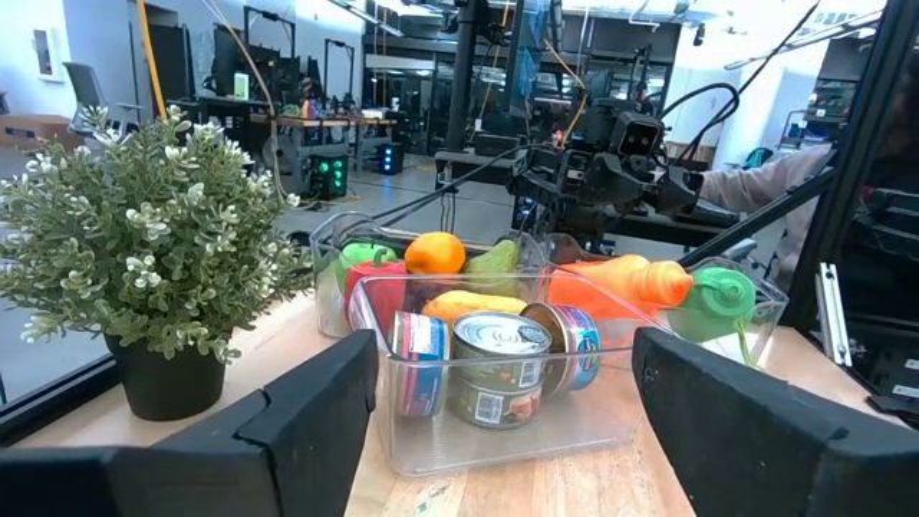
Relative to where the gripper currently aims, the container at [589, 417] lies 4 inches right and 8 inches down.
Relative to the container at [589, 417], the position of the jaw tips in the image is higher.
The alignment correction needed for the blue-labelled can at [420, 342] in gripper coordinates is 2 inches left and 5 inches down.
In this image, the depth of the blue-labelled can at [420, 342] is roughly 14 inches.
